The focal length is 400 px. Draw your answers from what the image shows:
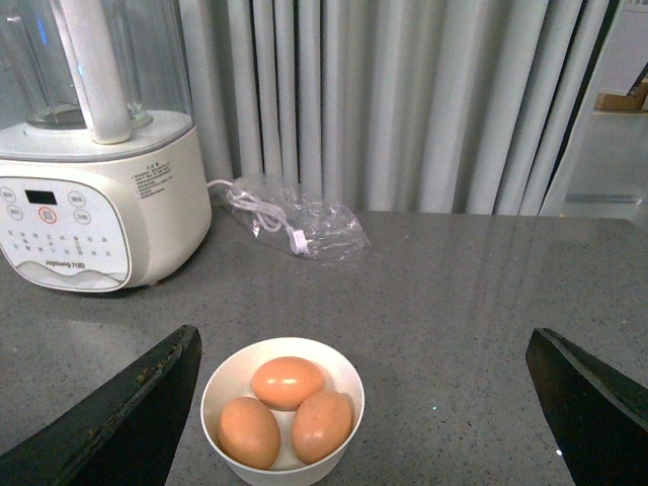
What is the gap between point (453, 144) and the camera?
2.054ft

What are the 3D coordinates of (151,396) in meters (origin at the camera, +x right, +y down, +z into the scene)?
(-0.033, 0.028, 0.076)

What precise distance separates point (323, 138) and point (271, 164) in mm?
94

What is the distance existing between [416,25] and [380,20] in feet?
0.172

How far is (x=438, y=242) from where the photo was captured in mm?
594

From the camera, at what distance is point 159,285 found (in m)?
0.493

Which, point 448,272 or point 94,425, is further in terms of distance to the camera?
point 448,272

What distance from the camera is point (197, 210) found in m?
0.512

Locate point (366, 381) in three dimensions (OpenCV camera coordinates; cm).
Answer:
(3.8, 12.1, 36.6)

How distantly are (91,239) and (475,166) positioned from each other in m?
0.569

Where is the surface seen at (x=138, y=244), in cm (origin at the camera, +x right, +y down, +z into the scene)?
(-19.5, -0.4, 41.9)

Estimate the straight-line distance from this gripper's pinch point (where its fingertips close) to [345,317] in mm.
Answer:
347

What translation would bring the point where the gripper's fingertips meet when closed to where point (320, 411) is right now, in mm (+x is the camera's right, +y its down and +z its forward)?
(-11, 94, 185)

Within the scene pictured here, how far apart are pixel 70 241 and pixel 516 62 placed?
1.969 ft

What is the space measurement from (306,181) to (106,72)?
0.360m

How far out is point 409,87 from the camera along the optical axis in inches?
23.66

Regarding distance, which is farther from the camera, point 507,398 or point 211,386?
point 507,398

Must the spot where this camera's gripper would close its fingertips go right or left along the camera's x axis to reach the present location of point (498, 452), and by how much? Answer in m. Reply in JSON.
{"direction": "right", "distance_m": 0.126}

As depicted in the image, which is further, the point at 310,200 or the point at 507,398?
the point at 310,200

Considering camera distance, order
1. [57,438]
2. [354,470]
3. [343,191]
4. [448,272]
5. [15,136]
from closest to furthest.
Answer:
[57,438] → [354,470] → [15,136] → [448,272] → [343,191]

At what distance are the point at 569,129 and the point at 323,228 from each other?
0.411 meters

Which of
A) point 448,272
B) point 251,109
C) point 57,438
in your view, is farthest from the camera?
point 251,109

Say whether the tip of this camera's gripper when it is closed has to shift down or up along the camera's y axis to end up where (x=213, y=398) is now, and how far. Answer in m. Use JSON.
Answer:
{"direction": "down", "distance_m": 0.091}

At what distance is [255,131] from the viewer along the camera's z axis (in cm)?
62.5

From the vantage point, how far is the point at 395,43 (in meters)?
0.550

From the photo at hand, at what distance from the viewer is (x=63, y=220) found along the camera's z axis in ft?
1.304

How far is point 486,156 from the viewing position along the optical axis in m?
0.646
